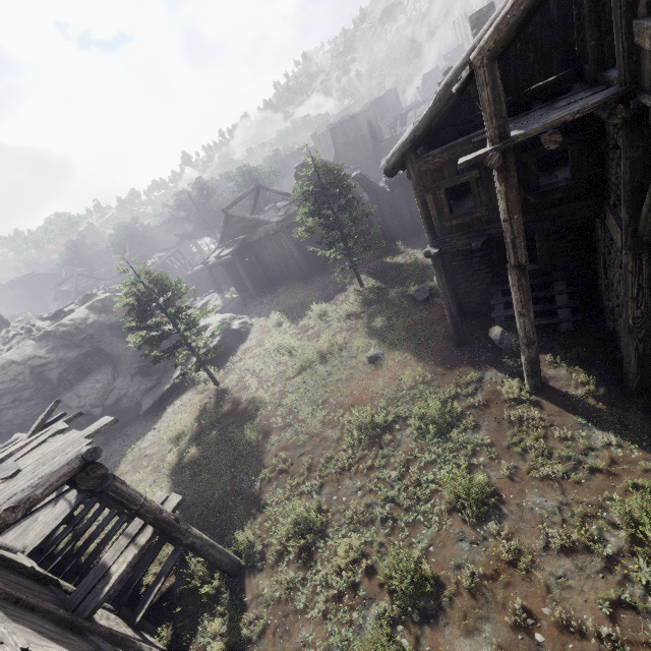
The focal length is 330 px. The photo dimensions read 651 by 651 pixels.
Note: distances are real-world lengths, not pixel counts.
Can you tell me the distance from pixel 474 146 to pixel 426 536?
973 centimetres

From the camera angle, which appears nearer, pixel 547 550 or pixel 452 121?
pixel 547 550

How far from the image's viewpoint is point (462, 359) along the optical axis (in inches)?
497

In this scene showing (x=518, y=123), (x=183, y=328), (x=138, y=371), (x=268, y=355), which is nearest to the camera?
(x=518, y=123)

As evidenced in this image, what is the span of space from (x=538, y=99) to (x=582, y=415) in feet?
29.5

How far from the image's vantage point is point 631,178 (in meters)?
6.25

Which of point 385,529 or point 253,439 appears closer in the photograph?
point 385,529

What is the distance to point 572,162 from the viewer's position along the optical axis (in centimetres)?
844

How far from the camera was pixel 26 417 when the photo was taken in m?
18.8

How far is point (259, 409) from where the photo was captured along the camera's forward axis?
15172 millimetres

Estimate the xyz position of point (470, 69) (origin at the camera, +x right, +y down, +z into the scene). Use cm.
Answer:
(283, -499, 635)

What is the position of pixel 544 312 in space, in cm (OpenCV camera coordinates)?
(870, -50, 1292)

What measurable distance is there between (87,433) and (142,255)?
1834 inches

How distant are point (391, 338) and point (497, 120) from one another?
10.2 metres

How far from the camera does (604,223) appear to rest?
8.91m

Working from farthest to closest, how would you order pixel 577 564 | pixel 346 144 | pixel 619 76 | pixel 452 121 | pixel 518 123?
pixel 346 144 > pixel 452 121 > pixel 518 123 > pixel 577 564 > pixel 619 76

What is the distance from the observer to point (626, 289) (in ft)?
24.4

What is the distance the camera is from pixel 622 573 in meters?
5.98

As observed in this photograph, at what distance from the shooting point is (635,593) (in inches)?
224

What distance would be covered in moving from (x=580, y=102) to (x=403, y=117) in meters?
55.4

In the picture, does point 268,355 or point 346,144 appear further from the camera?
point 346,144

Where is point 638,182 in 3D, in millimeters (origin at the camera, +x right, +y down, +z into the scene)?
(5965, -2725, 6207)

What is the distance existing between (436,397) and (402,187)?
764 inches
